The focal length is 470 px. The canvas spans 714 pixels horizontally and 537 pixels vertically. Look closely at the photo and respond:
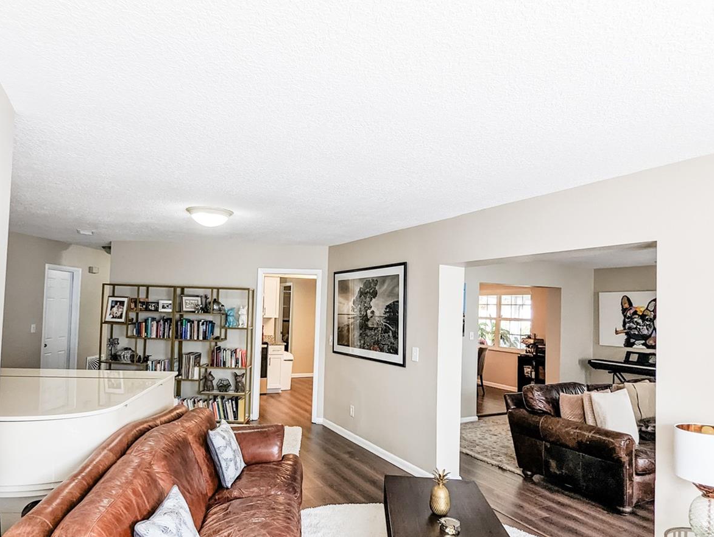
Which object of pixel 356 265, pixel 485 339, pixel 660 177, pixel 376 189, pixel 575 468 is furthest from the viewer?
pixel 485 339

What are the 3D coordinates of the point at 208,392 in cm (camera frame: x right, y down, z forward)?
(-190, 158, 573)

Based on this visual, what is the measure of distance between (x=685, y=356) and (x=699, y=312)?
0.24 meters

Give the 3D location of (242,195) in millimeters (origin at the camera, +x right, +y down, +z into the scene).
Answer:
(-858, -537, 3429)

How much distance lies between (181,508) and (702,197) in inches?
116

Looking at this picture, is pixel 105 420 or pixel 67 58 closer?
pixel 67 58

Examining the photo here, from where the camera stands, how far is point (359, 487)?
13.2 ft

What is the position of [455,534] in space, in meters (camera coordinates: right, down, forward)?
(0.50, 1.37, 2.37)

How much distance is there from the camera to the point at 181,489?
229 centimetres

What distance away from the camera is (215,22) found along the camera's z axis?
1370 millimetres

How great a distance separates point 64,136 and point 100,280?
596cm

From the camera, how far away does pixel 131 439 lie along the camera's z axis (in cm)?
248

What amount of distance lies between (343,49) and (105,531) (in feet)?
5.98

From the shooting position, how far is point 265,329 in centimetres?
1004

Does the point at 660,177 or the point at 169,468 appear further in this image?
the point at 660,177

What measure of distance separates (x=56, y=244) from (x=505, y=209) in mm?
5863

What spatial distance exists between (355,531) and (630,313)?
589 cm

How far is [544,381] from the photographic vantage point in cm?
850

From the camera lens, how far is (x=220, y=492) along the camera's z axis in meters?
2.80

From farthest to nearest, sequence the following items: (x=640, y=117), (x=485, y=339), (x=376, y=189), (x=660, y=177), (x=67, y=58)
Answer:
1. (x=485, y=339)
2. (x=376, y=189)
3. (x=660, y=177)
4. (x=640, y=117)
5. (x=67, y=58)

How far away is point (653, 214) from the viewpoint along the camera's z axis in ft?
9.06

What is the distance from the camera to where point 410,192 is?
3374mm
